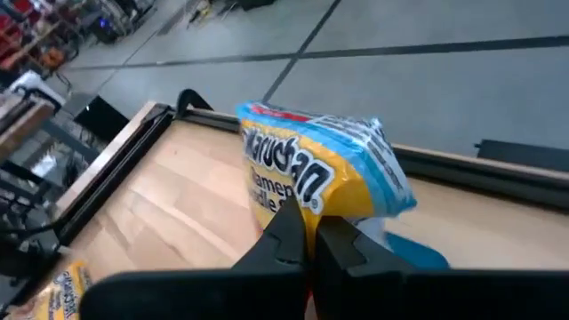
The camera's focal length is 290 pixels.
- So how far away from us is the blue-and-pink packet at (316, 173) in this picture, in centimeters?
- 9.6 cm
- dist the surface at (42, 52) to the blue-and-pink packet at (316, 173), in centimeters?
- 566.1 cm
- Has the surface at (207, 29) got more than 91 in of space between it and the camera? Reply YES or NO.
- YES
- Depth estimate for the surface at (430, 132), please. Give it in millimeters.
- 1210 mm
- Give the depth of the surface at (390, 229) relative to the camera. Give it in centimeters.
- 27.0 cm
